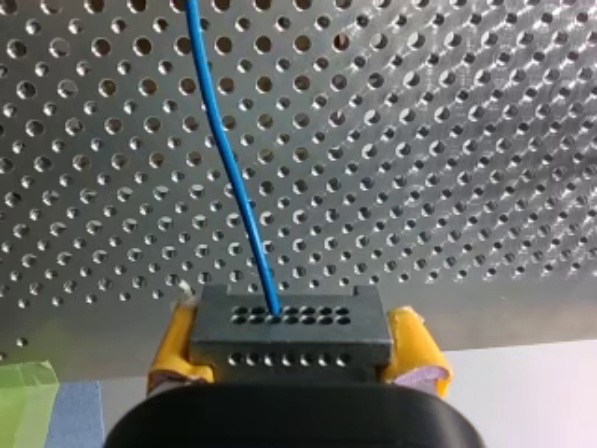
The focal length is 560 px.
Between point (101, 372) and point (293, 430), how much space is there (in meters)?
0.34

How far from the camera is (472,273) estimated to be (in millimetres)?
380

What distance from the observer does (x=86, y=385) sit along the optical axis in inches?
17.08

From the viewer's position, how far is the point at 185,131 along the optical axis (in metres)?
0.31

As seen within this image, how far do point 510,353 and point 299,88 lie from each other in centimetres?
64.5

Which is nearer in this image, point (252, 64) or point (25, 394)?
point (252, 64)

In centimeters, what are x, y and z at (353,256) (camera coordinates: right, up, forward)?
(3.5, -2.1, 36.0)

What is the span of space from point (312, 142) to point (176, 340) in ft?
0.70

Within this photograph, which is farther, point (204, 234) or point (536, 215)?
point (536, 215)

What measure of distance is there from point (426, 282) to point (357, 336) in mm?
274

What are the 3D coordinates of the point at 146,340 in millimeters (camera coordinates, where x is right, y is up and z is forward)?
(-101, -78, 370)

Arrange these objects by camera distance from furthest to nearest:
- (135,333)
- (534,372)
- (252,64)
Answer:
(534,372), (135,333), (252,64)

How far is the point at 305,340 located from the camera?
0.11 m

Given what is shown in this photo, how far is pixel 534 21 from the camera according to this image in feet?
1.00

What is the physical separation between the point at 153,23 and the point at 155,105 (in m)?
0.04

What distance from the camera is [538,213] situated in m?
0.36

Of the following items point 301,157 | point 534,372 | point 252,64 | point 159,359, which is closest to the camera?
point 159,359

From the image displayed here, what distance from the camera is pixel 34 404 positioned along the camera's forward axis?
0.38 m

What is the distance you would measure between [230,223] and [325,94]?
9.5cm

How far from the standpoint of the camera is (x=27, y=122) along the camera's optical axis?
0.29 m

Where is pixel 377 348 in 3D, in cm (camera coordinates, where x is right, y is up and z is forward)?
(1.6, -2.6, 11.5)

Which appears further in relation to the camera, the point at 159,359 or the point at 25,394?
the point at 25,394

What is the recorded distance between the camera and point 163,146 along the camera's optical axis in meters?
0.31
